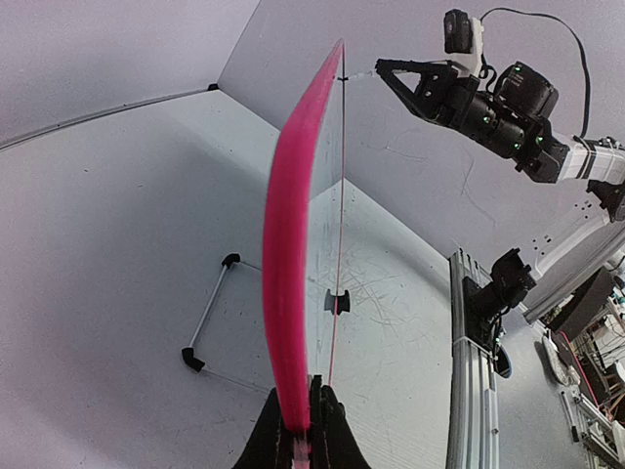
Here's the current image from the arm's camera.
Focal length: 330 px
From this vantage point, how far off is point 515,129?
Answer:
Roughly 0.340 m.
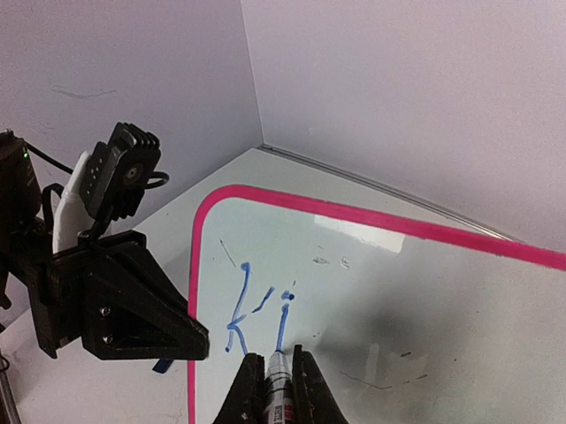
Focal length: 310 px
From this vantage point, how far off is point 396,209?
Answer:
Roughly 0.507 m.
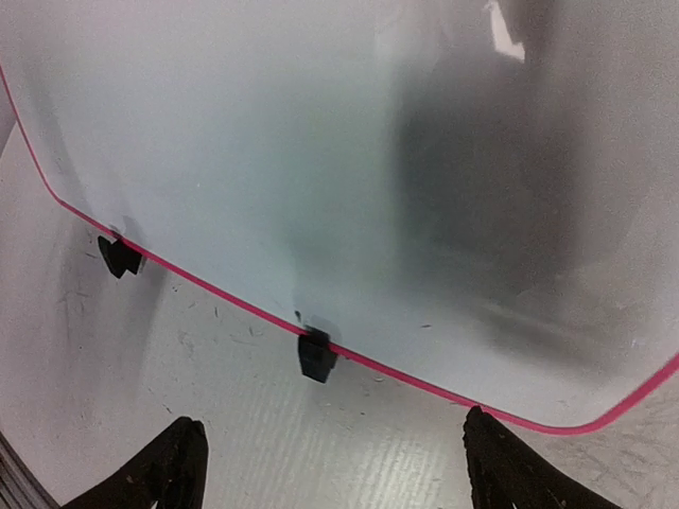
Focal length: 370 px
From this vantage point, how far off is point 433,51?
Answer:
Roughly 0.067 m.
